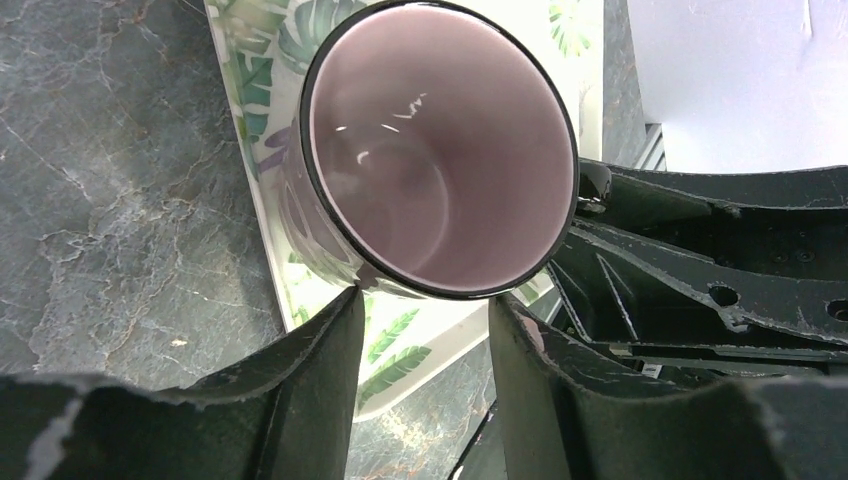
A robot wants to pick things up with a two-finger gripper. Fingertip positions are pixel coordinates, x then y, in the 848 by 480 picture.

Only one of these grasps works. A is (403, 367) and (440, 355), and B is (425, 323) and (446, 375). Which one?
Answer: B

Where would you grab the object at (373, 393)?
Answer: [[414, 336], [424, 387]]

